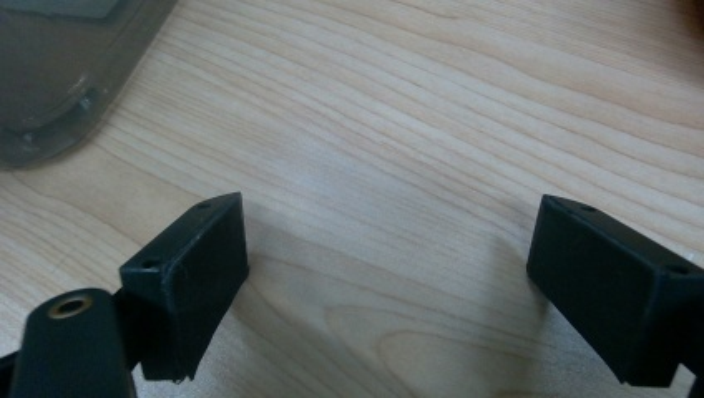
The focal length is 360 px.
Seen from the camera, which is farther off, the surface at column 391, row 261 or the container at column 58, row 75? The container at column 58, row 75 is deeper.
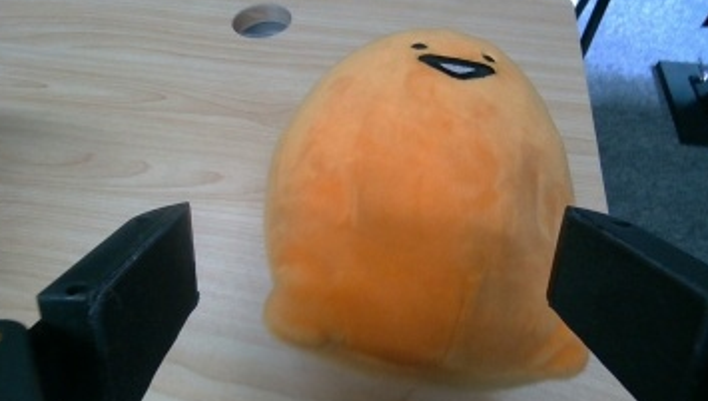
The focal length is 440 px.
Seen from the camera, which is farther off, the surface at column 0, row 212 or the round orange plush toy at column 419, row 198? The surface at column 0, row 212 is deeper.
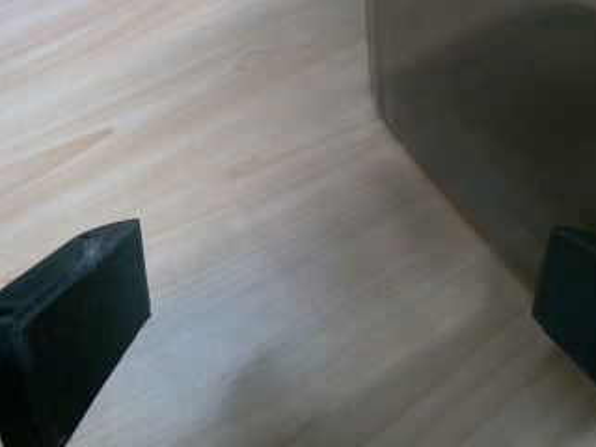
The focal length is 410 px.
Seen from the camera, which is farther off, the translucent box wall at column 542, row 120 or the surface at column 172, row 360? The surface at column 172, row 360 is deeper.
